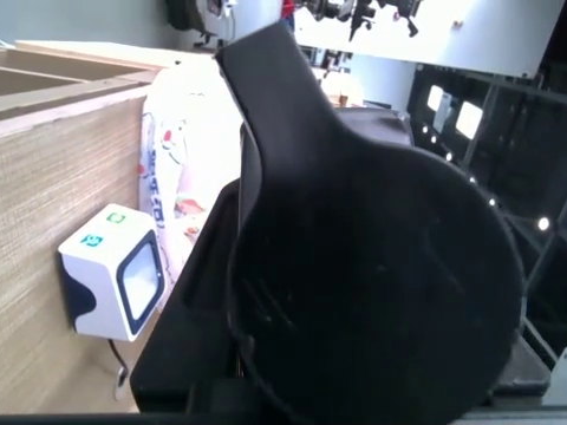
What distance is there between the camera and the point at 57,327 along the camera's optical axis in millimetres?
375

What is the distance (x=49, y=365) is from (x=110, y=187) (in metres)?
0.190

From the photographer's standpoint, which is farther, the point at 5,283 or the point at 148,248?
the point at 148,248

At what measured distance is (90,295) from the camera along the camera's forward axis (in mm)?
367

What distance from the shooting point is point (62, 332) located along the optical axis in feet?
1.258

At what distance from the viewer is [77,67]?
2.937ft

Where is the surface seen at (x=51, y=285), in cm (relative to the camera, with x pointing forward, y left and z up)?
(35.2, 21.4, -6.7)

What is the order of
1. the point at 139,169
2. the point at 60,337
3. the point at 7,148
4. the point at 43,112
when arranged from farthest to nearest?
the point at 139,169 > the point at 60,337 > the point at 43,112 > the point at 7,148

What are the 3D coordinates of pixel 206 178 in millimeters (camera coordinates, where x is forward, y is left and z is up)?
(647, 129, 56)

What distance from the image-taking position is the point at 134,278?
1.288ft

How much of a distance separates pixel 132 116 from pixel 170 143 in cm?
5.2

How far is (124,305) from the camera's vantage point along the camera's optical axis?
1.243 feet

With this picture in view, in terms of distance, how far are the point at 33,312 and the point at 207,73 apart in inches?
13.23

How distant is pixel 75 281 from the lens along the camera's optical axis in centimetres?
36.3

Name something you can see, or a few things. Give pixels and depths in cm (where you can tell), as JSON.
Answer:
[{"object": "scanner", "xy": [113, 278], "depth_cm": 35.8}, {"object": "pouch", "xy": [372, 272]}]

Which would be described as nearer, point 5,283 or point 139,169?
point 5,283

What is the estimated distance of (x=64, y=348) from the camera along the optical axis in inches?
15.56

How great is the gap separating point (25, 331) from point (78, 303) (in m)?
0.052
